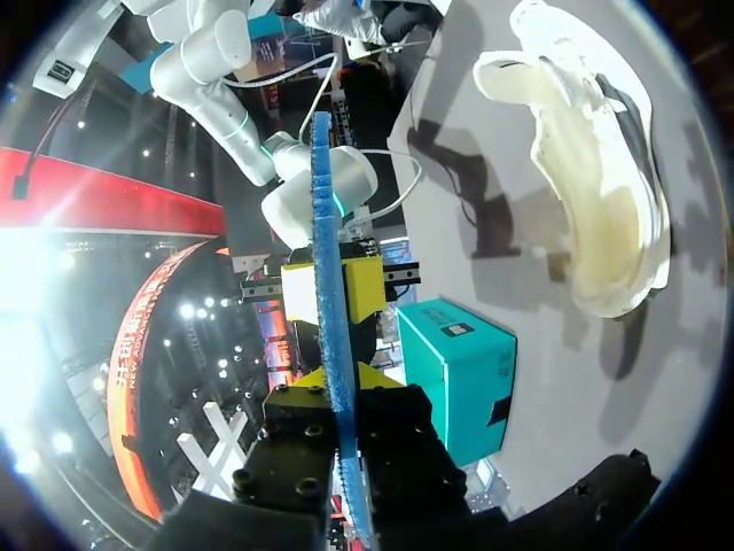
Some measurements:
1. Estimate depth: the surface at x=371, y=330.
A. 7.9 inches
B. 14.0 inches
A. 7.9 inches
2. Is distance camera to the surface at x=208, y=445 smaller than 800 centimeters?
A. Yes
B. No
A. Yes
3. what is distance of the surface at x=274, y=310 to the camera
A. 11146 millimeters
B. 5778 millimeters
B. 5778 millimeters
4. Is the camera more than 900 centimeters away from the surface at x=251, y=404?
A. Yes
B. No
B. No
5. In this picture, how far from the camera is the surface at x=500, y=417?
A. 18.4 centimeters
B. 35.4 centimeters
B. 35.4 centimeters
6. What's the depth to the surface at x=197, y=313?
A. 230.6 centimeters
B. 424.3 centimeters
B. 424.3 centimeters
